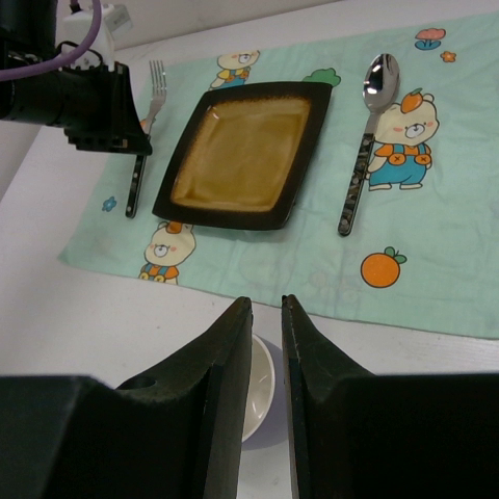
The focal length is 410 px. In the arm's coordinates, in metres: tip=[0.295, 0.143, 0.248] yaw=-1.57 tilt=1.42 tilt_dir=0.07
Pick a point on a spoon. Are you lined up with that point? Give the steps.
Spoon: pixel (381, 82)
Where the gripper would land if lowered vertically: (393, 406)
Offset right in the image ≈ 0.042 m (measured parallel to the ground, though from here the point appears left of the landing spot)
Offset up in the image ≈ 0.319 m
Image right, in the arm's axes = (cos(yaw), sin(yaw)) = (cos(-1.57), sin(-1.57)) = (0.001, -1.000)
Image up, in the arm's axes = (-sin(yaw), cos(yaw)) = (1.000, 0.001)
Move = offset right × image right + offset up × image up = 0.042 × (0.001, -1.000) + 0.319 × (1.000, 0.001) = (0.319, -0.042) m
Target = tip + move = (0.295, 0.143) + (0.319, -0.042) = (0.614, 0.101) m
Length of the move = √(0.319² + (-0.042)²) = 0.322 m
Lined up (within 0.02 m)? 0.322 ≥ 0.02, so no
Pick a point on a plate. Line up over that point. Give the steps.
Plate: pixel (242, 155)
Where the gripper would land if lowered vertically: (393, 406)
Offset right in the image ≈ -0.134 m
Offset up in the image ≈ 0.298 m
Image right, in the arm's axes = (cos(yaw), sin(yaw)) = (cos(-1.57), sin(-1.57)) = (0.001, -1.000)
Image up, in the arm's axes = (-sin(yaw), cos(yaw)) = (1.000, 0.001)
Move = offset right × image right + offset up × image up = -0.134 × (0.001, -1.000) + 0.298 × (1.000, 0.001) = (0.298, 0.134) m
Target = tip + move = (0.295, 0.143) + (0.298, 0.134) = (0.593, 0.277) m
Length of the move = √(0.298² + 0.134²) = 0.327 m
Lined up to begin with (within 0.02 m)? 0.327 ≥ 0.02, so no
